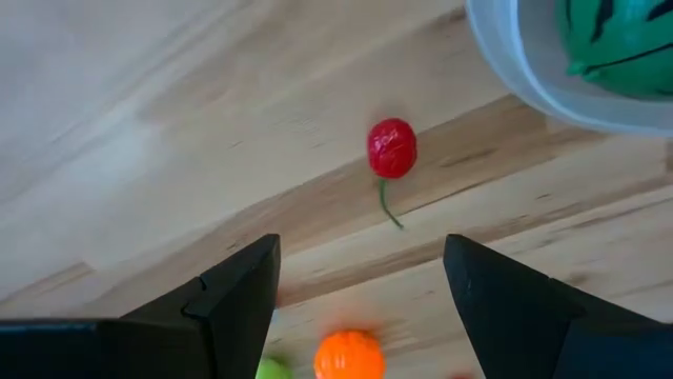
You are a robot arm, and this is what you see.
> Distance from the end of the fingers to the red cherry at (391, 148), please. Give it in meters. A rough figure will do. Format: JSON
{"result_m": 0.05}
